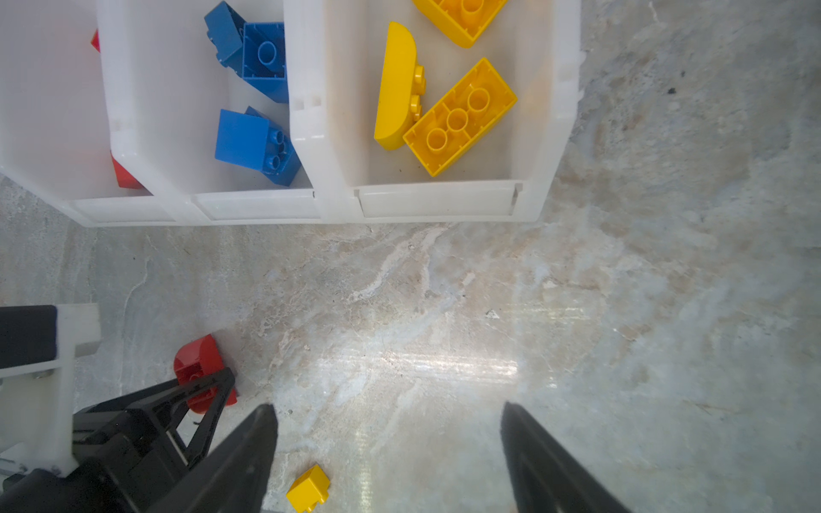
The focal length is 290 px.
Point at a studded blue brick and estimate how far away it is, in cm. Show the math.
Location: (255, 145)
Endpoints: (248, 167), (268, 120)
Apparent size = √((268 − 248)² + (167 − 120)²) = 51 px
Physical size ≈ 3.3 cm
Distance = focal length × physical size ÷ apparent size = 290 × 3.3 ÷ 51 = 18.8 cm
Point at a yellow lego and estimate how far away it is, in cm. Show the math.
Location: (403, 73)
Endpoints: (381, 84), (424, 90)
Apparent size = √((424 − 381)² + (90 − 84)²) = 43 px
Physical size ≈ 2.8 cm
Distance = focal length × physical size ÷ apparent size = 290 × 2.8 ÷ 43 = 18.9 cm
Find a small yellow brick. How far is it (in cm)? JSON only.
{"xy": [306, 494], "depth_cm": 24.3}
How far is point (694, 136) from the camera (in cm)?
17.3
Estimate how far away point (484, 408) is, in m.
0.218
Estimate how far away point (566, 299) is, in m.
0.199
